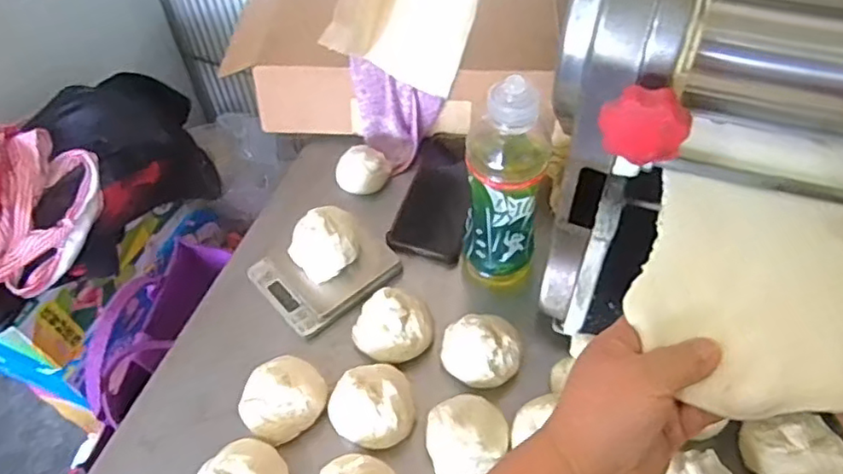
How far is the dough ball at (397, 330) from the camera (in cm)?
59.0
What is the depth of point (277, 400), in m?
0.528
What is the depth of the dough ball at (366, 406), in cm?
54.7
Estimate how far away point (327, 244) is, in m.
0.604
